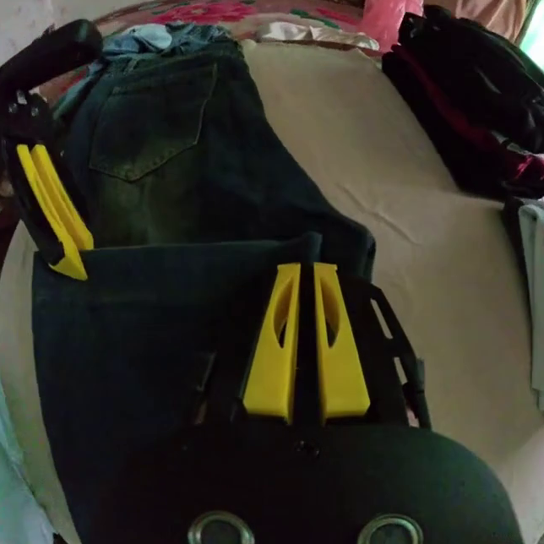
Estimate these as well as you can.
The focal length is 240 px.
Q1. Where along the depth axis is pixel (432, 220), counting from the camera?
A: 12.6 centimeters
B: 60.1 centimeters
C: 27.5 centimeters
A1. C

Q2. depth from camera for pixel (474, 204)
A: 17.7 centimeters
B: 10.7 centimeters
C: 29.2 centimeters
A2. C

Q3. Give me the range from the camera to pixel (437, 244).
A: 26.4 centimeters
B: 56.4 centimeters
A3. A

